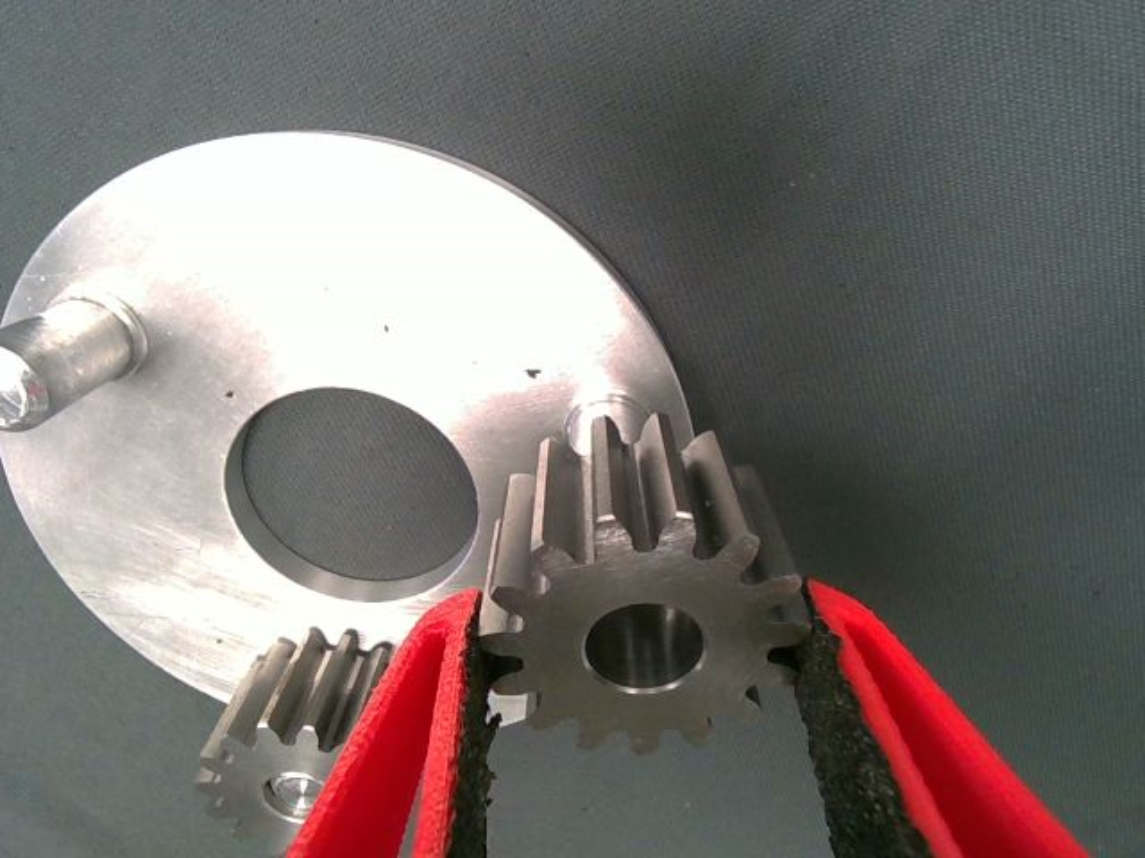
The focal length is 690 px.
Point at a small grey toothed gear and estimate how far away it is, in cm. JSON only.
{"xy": [646, 621], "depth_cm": 9.3}
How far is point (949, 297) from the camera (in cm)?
12.2
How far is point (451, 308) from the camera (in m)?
0.117
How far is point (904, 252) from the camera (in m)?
0.119
